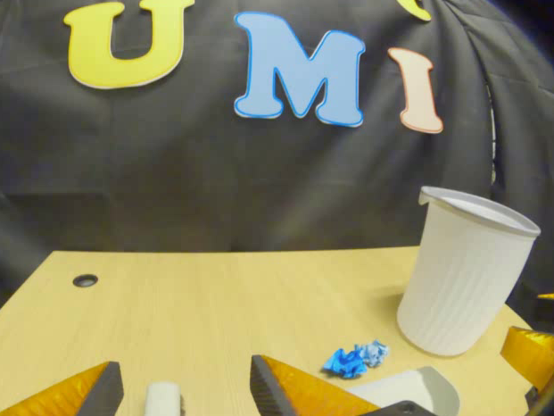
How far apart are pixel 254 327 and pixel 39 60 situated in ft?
2.358

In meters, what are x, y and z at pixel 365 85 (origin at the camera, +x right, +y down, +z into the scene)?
(0.226, -0.311, 0.576)

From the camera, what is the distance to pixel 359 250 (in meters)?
0.713

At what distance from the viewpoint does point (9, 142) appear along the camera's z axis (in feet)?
1.234

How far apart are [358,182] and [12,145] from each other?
0.774m

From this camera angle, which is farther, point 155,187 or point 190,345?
point 155,187

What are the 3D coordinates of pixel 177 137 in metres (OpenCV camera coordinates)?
(-0.179, -0.156, 0.498)

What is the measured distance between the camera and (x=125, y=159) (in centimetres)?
47.7

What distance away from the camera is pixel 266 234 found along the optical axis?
2.020ft

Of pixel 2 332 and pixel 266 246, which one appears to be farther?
pixel 266 246

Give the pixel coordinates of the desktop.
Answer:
(181,300)

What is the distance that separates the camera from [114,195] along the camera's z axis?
488mm

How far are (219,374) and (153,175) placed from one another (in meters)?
0.414

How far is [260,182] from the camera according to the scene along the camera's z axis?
575 millimetres

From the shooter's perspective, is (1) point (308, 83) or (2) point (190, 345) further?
(1) point (308, 83)

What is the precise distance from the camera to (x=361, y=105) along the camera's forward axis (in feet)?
1.948

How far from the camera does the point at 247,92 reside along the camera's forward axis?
0.509m

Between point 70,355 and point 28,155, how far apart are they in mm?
459
